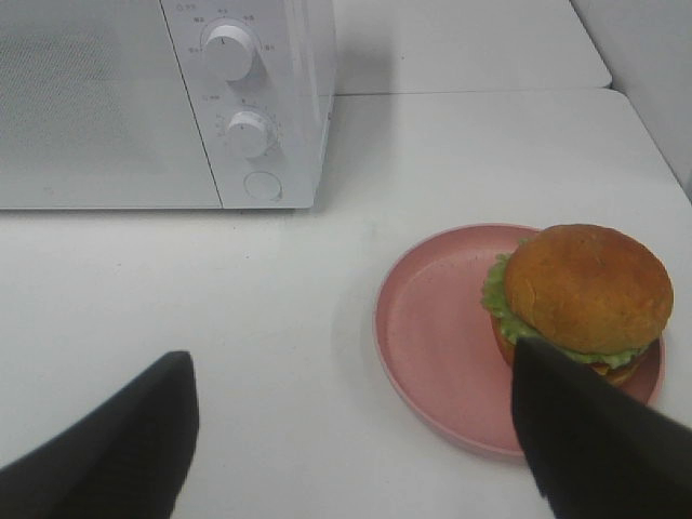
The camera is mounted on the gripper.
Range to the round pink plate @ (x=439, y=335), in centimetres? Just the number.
42.9
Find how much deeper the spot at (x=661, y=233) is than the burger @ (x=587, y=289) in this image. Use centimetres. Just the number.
17.1
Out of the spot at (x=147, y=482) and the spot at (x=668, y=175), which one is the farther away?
spot at (x=668, y=175)
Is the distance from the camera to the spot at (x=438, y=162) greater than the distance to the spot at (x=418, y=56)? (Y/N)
N
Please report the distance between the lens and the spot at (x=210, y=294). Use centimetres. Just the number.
47.0
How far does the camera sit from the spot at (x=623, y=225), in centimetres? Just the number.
51.3
